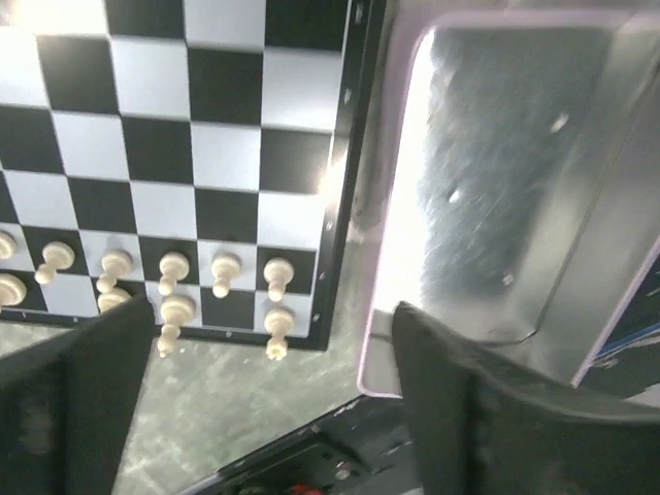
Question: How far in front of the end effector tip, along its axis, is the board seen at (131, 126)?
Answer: 8.9 centimeters

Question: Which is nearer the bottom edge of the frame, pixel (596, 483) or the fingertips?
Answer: pixel (596, 483)

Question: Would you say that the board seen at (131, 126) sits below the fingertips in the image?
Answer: no

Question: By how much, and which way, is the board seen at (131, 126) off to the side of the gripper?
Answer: left 6.6 centimeters

